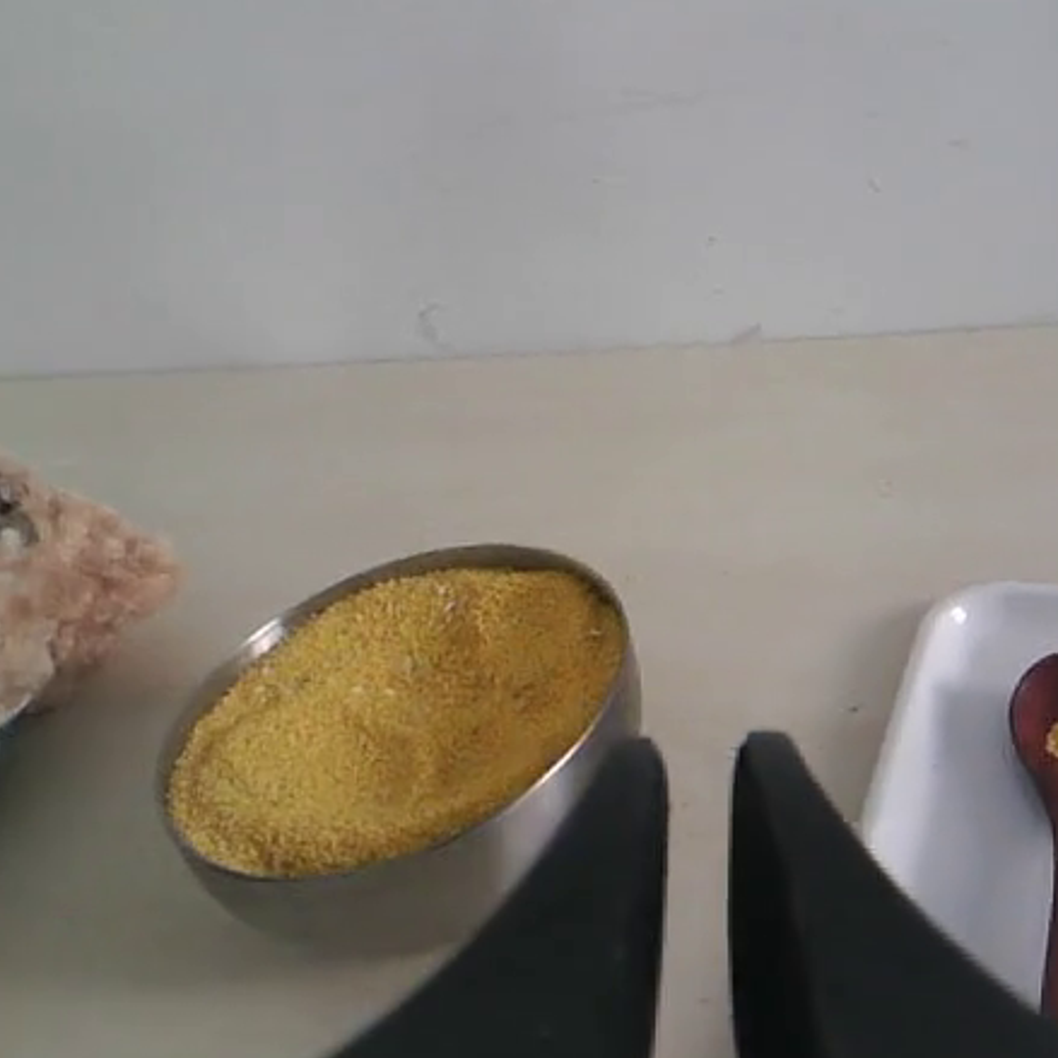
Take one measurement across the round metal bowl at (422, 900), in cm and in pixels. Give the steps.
True span ≈ 15.0 cm
Edge pixels: (233, 912), (581, 564)
Apparent span = sqrt((581 - 233)^2 + (912 - 564)^2) = 492 px
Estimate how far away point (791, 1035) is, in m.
0.072
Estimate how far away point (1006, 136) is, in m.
0.612
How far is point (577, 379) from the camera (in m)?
0.715
